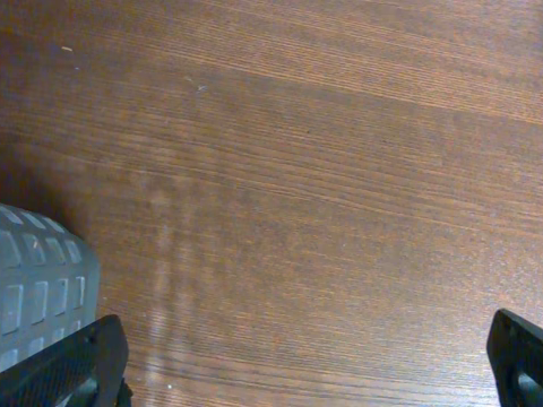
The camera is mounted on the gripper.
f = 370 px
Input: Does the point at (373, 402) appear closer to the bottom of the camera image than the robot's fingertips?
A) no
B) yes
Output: B)
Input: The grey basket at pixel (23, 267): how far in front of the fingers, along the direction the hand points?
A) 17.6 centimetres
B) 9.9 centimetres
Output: B)
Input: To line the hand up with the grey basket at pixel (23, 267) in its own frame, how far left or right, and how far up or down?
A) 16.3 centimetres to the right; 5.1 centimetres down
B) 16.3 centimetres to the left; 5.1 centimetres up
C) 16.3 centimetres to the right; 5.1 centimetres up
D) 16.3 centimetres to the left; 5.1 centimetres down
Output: D)
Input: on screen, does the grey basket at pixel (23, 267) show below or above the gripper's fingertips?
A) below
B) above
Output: B)
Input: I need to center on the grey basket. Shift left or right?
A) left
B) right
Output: A)
